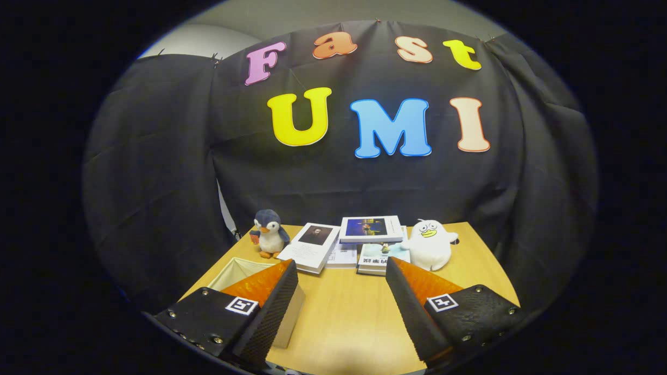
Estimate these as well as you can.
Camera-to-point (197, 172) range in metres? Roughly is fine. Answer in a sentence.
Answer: The z-distance from the camera to point (197, 172) is 0.83 meters.
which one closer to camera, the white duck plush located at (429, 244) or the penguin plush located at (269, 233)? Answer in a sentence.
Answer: Checking the white duck plush located at (429, 244) against the penguin plush located at (269, 233), the one with less depth is the white duck plush.
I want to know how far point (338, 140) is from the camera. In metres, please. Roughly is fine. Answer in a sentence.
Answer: Point (338, 140) sits 0.79 meters from the camera.
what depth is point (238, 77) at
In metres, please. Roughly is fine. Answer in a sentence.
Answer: Along the camera's viewing axis, point (238, 77) is 0.76 meters out.
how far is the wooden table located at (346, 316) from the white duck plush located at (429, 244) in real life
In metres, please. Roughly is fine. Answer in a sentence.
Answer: Measured point to point, the white duck plush located at (429, 244) and the wooden table located at (346, 316) are 0.35 meters apart.
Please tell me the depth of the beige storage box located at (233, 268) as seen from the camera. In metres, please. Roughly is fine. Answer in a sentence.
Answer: The camera sees the beige storage box located at (233, 268) at a depth of 0.41 meters.
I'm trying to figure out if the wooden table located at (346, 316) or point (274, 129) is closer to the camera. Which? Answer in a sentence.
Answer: Between point (274, 129) and the wooden table located at (346, 316), the nearer to the camera turns out to be the wooden table located at (346, 316).
